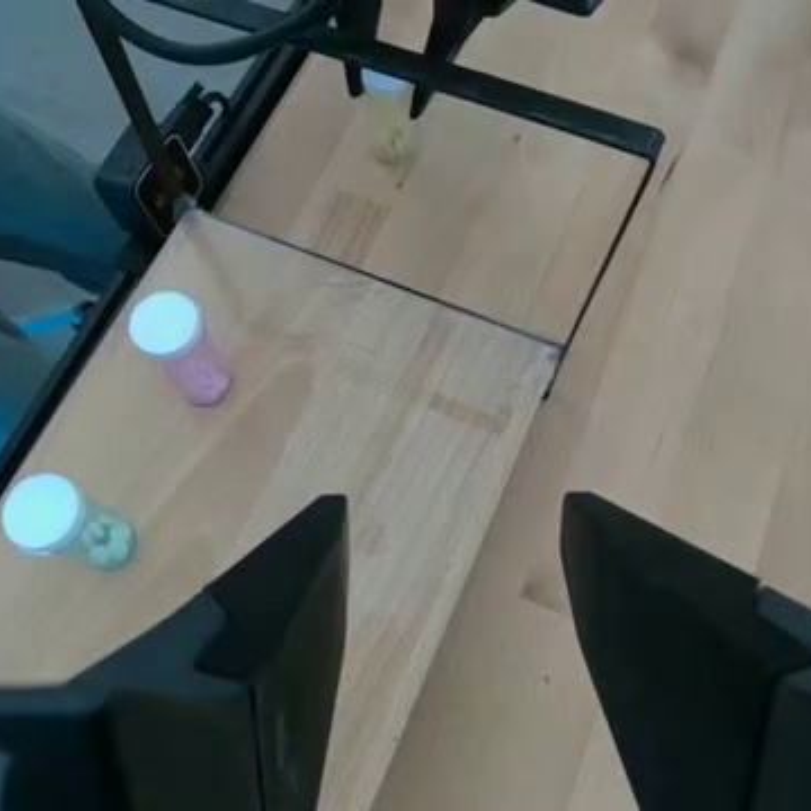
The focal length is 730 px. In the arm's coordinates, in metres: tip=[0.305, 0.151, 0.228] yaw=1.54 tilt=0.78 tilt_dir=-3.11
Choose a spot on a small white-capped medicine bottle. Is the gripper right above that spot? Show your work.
Small white-capped medicine bottle: at (55, 521)
Going straight down, the gripper lands at: (442, 657)
Offset right in the picture ≈ -0.131 m
Offset up in the picture ≈ 0.036 m
Picture right, in the arm's axes = (cos(yaw), sin(yaw)) = (cos(1.54), sin(1.54)) = (0.031, 1.000)
Picture up, in the arm's axes = (-sin(yaw), cos(yaw)) = (-1.000, 0.031)
Move = offset right × picture right + offset up × picture up = -0.131 × (0.031, 1.000) + 0.036 × (-1.000, 0.031) = (-0.040, -0.130) m
Goal = tip + move = (0.305, 0.151) + (-0.040, -0.130) = (0.265, 0.021) m
Distance to move = √((-0.040)² + (-0.130)²) = 0.136 m
Lined up (within 0.02 m)? 0.136 ≥ 0.02, so no
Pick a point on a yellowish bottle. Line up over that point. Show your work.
Yellowish bottle: at (388, 138)
Going straight down, the gripper lands at: (442, 657)
Offset right in the picture ≈ -0.024 m
Offset up in the picture ≈ 0.290 m
Picture right, in the arm's axes = (cos(yaw), sin(yaw)) = (cos(1.54), sin(1.54)) = (0.031, 1.000)
Picture up, in the arm's axes = (-sin(yaw), cos(yaw)) = (-1.000, 0.031)
Move = offset right × picture right + offset up × picture up = -0.024 × (0.031, 1.000) + 0.290 × (-1.000, 0.031) = (-0.291, -0.015) m
Goal = tip + move = (0.305, 0.151) + (-0.291, -0.015) = (0.014, 0.136) m
Distance to move = √((-0.291)² + (-0.015)²) = 0.291 m
Lined up to begin with (within 0.02 m)? 0.291 ≥ 0.02, so no
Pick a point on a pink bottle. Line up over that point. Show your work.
Pink bottle: at (170, 330)
Going straight down, the gripper lands at: (442, 657)
Offset right in the picture ≈ -0.099 m
Offset up in the picture ≈ 0.107 m
Picture right, in the arm's axes = (cos(yaw), sin(yaw)) = (cos(1.54), sin(1.54)) = (0.031, 1.000)
Picture up, in the arm's axes = (-sin(yaw), cos(yaw)) = (-1.000, 0.031)
Move = offset right × picture right + offset up × picture up = -0.099 × (0.031, 1.000) + 0.107 × (-1.000, 0.031) = (-0.110, -0.096) m
Goal = tip + move = (0.305, 0.151) + (-0.110, -0.096) = (0.195, 0.055) m
Distance to move = √((-0.110)² + (-0.096)²) = 0.146 m
Lined up to begin with (within 0.02 m)? 0.146 ≥ 0.02, so no
